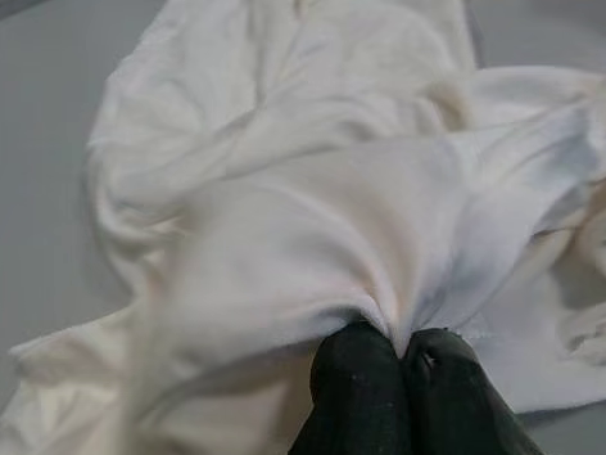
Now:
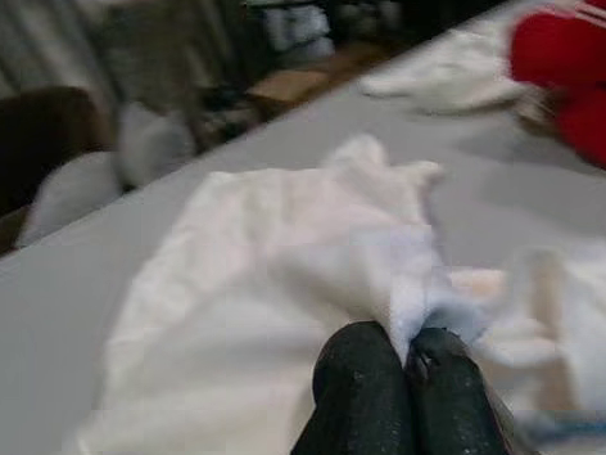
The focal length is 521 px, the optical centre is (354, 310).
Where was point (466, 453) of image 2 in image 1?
on the gripper
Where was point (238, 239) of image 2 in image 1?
[241, 35]
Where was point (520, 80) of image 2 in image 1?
out of view
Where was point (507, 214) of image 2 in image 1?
[570, 28]
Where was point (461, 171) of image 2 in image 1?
out of view
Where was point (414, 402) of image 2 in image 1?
on the gripper
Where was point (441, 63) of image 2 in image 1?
out of view
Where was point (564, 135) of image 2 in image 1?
out of view
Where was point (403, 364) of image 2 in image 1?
on the gripper
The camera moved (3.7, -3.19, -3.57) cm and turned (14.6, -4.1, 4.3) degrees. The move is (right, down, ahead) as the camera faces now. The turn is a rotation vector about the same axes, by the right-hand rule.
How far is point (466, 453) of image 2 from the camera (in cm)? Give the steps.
Same point in image 1: it moves with the camera, so can't triangulate
Depth by eye: about 6.1 cm
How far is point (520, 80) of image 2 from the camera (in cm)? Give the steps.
Same point in image 1: out of view, so can't triangulate
Depth by eye: about 43.3 cm
